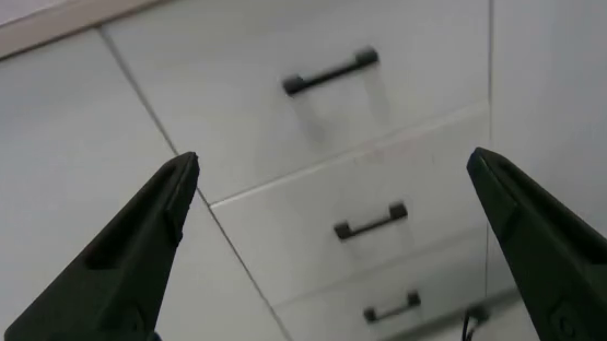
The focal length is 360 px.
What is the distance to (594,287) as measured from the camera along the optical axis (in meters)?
0.070

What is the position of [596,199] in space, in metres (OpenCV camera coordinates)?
(0.495, 0.049, 0.589)

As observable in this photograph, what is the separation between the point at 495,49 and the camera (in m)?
0.404

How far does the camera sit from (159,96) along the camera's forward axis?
0.354 m

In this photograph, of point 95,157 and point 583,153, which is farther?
point 583,153

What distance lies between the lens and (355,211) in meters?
0.476

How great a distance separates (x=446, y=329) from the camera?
72.6 cm

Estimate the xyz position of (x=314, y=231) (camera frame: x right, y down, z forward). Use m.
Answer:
(0.015, 0.082, 0.477)

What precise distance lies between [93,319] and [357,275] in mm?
507

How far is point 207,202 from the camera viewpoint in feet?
1.390

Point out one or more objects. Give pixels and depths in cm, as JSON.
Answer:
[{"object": "drawer handles", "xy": [329, 72], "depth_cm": 36.5}]

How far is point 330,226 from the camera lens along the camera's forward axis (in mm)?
480

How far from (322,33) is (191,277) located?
1.125ft

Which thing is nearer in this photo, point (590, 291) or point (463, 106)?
point (590, 291)

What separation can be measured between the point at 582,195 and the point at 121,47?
684mm

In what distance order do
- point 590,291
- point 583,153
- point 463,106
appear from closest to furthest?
1. point 590,291
2. point 463,106
3. point 583,153

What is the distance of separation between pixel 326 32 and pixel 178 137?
184 mm

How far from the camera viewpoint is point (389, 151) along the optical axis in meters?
0.440
